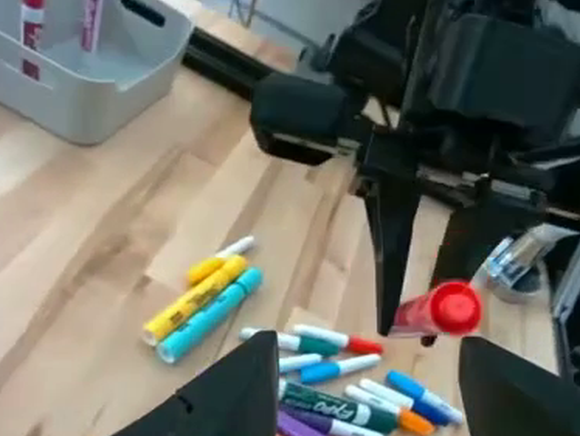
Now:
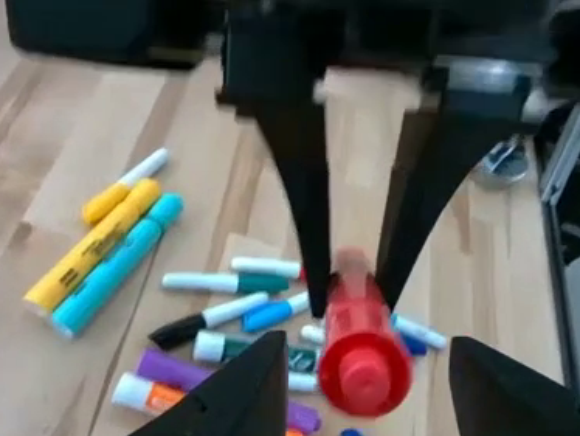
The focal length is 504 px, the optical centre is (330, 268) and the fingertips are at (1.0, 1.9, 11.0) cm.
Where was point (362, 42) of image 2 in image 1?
[453, 150]
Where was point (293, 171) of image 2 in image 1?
[393, 226]
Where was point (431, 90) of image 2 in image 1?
[476, 196]
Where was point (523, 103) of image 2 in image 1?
[535, 205]
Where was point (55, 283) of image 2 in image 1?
[166, 320]
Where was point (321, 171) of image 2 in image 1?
[408, 233]
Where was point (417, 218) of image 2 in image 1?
[464, 265]
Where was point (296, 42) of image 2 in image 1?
[411, 146]
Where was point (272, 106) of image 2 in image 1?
[393, 180]
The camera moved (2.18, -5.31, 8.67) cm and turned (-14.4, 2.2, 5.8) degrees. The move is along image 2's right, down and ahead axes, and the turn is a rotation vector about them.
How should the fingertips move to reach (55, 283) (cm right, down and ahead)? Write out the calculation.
Same point in image 1: (166, 320)
Lens distortion: small
With the camera's turn undone = (166, 320) rotated by (14.4, -2.2, -5.8) degrees = (144, 210)
Shift in x = 144 − 55 = 89 px
Pixels from centre = 144 − 330 = -186 px
Depth = (focal length × move right − pixels from centre × move ahead) / shift = (504 × 2.18 − (-186) × 8.67) / 89 = (1098.72 − (-1612.62)) / 89 = 2711.34 / 89 = 30.5 cm
Right of the camera = (x − centre x) × depth / focal length = (55 − 330) × 30.5 / 504 = -16.6 cm
Down from the camera = (y − centre y) × depth / focal length = (283 − 268) × 30.5 / 504 = 0.9 cm
From the fingertips = (right, down, depth) − fingertips = (-16.6, 0.9, 30.5) − (1.0, 1.9, 11.0) = (-17.6, -1.0, 19.5) cm
Between the fingers? no
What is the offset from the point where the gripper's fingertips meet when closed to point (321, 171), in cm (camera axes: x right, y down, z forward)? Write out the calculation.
Same point in image 1: (408, 233)
Lens distortion: small
With the camera's turn undone = (408, 233) rotated by (14.4, -2.2, -5.8) degrees = (381, 94)
Shift in y = 94 − 171 = -77 px
Pixels from centre = 94 − 268 = -174 px
Depth = (focal length × move down − pixels from centre × move ahead) / shift = (504 × (-5.31) − (-174) × 8.67) / (-77) = (-2676.24 − (-1508.58)) / (-77) = -1167.66 / (-77) = 15.2 cm
Right of the camera = (x − centre x) × depth / focal length = (321 − 330) × 15.2 / 504 = -0.3 cm
Down from the camera = (y − centre y) × depth / focal length = (171 − 268) × 15.2 / 504 = -2.9 cm
From the fingertips = (right, down, depth) − fingertips = (-0.3, -2.9, 15.2) − (1.0, 1.9, 11.0) = (-1.3, -4.8, 4.2) cm
Between the fingers? no
